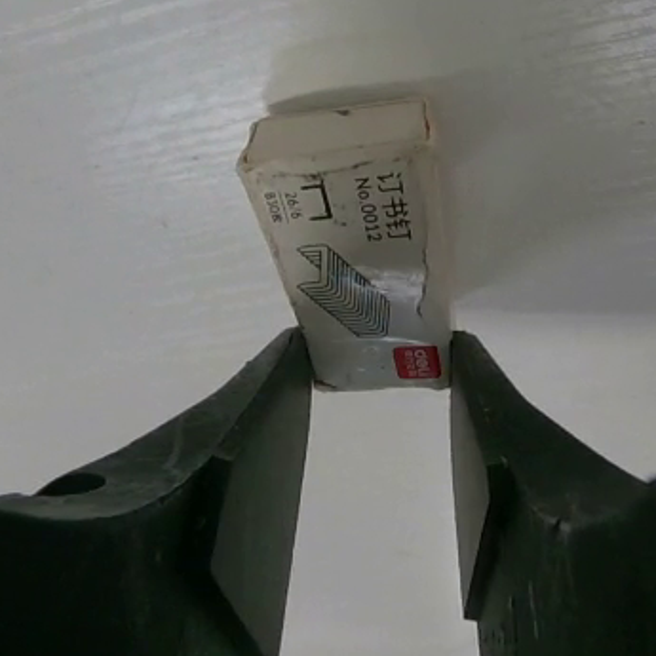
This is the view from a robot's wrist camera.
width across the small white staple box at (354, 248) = 1.1 inches.
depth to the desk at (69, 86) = 5.1 inches.
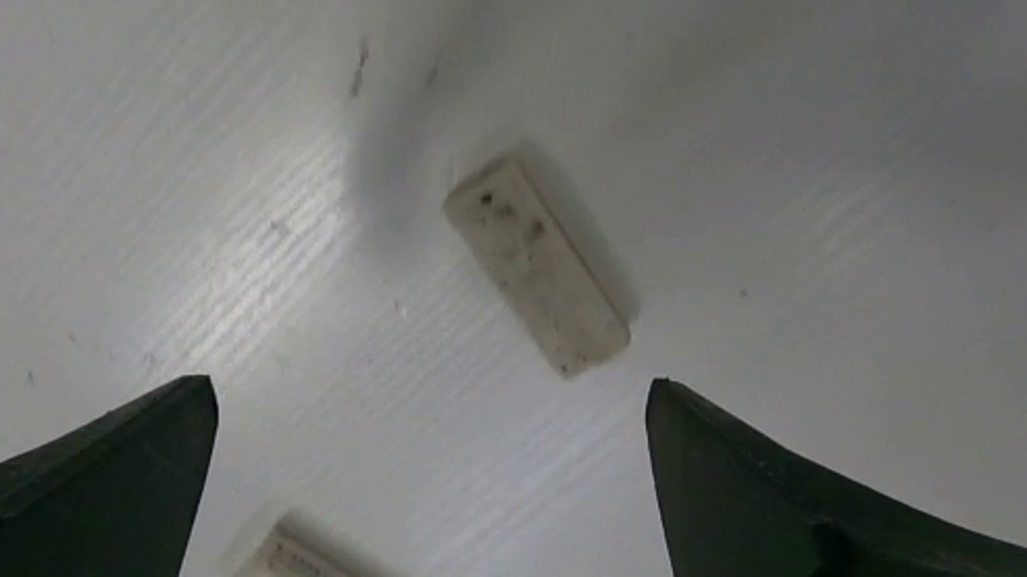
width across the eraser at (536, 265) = 0.8 inches.
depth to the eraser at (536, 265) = 7.7 inches.
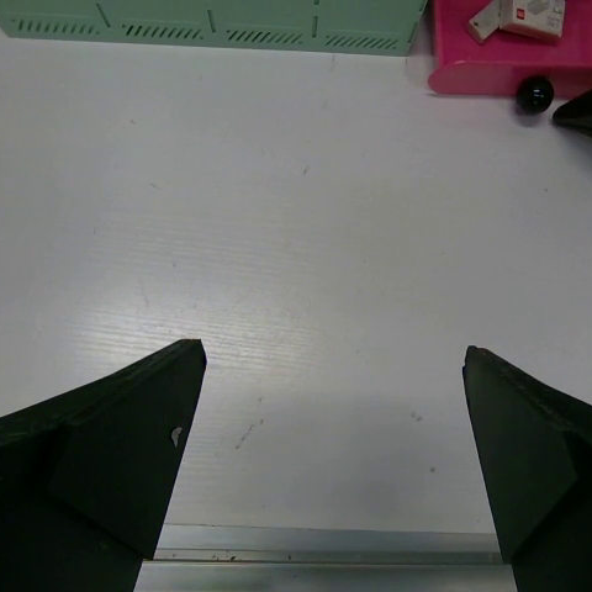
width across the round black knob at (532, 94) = 1.2 inches.
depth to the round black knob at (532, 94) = 15.6 inches.
